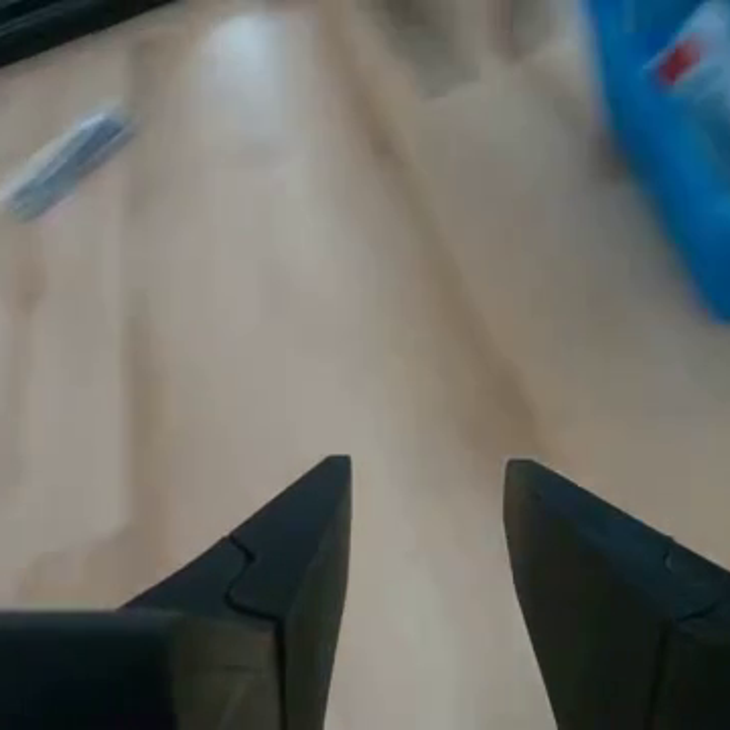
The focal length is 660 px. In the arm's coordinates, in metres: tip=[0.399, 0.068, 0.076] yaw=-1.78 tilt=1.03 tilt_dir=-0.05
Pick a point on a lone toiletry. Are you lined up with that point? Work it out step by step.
Lone toiletry: pixel (63, 159)
Spot straight below the gripper: (501, 629)
Offset right in the picture: about -0.209 m
Offset up in the picture: about 0.259 m
Picture right, in the arm's axes = (cos(yaw), sin(yaw)) = (cos(-1.78), sin(-1.78)) = (-0.208, -0.978)
Picture up, in the arm's axes = (-sin(yaw), cos(yaw)) = (0.978, -0.208)
Move = offset right * picture right + offset up * picture up = -0.209 * (-0.208, -0.978) + 0.259 * (0.978, -0.208) = (0.297, 0.151) m
Target = tip + move = (0.399, 0.068) + (0.297, 0.151) = (0.696, 0.219) m
Distance to move = sqrt(0.297^2 + 0.151^2) = 0.333 m
Lined up (within 0.02 m)? 0.333 >= 0.02, so no
